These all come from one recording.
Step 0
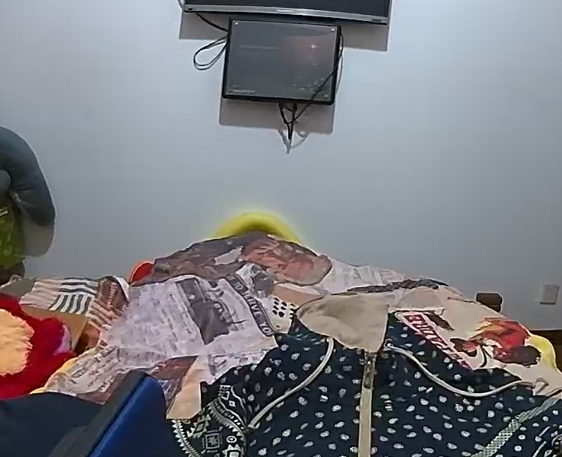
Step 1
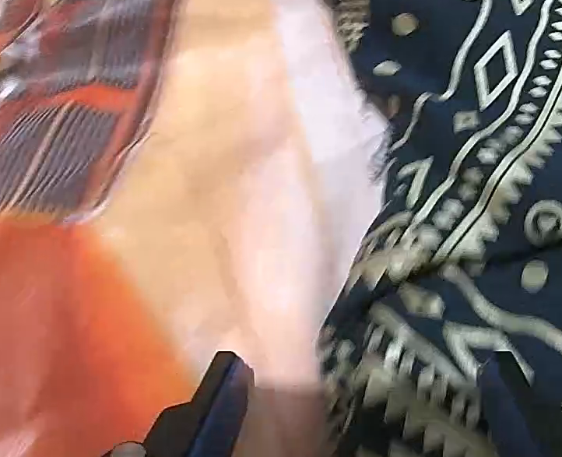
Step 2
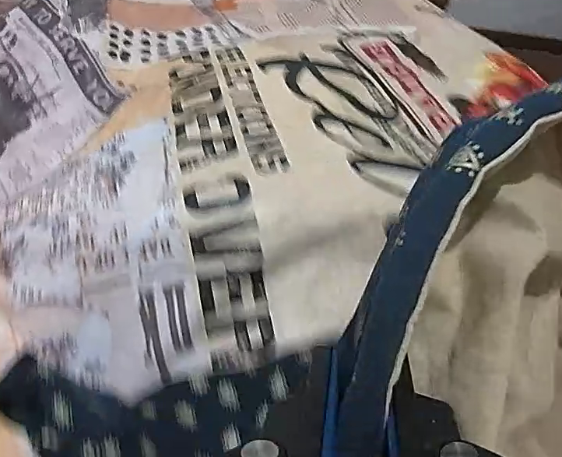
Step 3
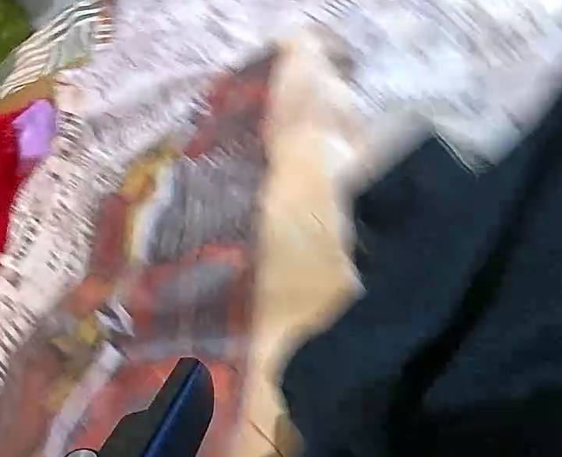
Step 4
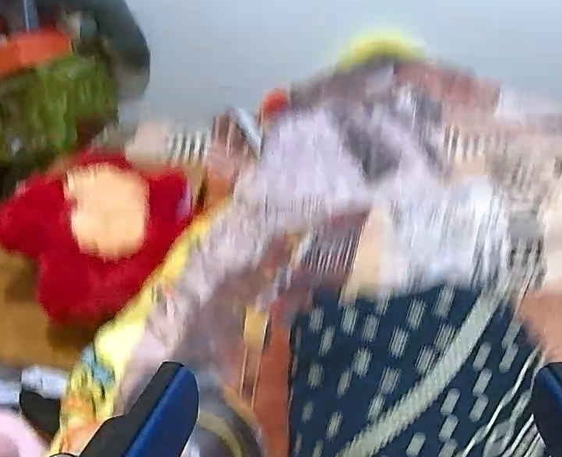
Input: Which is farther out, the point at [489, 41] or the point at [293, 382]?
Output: point at [489, 41]
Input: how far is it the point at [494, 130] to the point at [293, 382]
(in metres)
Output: 0.61
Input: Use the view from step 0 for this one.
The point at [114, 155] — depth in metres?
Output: 1.78
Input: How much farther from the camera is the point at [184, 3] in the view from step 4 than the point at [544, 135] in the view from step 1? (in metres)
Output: 1.43
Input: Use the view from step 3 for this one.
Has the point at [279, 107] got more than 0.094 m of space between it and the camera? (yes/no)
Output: Yes
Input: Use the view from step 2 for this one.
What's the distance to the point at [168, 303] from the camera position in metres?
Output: 0.28
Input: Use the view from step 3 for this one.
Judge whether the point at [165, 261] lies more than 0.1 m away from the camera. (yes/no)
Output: Yes
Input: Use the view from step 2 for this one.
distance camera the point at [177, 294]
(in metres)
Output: 0.28
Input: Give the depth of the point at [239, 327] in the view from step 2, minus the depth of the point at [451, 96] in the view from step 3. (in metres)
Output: 0.09
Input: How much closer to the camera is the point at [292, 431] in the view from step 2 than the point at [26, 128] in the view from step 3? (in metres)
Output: 0.34
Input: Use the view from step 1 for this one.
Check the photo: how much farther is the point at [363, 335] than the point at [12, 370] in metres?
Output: 0.02
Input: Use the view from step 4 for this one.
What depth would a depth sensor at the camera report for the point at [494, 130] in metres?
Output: 0.75
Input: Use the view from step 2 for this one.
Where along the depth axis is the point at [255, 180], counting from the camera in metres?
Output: 0.30
